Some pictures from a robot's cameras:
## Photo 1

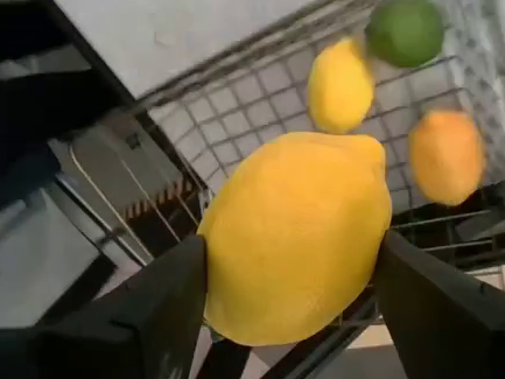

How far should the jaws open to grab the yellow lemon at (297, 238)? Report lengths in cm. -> 4.8cm
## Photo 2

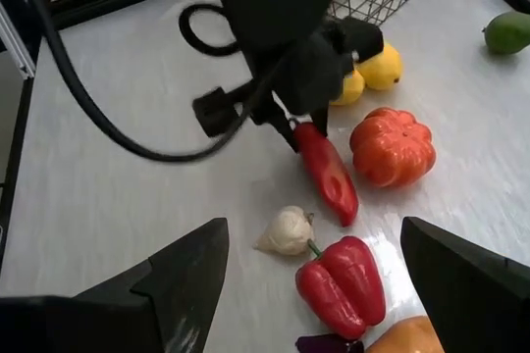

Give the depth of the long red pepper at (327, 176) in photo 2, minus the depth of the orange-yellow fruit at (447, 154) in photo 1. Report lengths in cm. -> 4.6cm
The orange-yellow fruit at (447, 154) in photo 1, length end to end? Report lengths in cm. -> 7.4cm
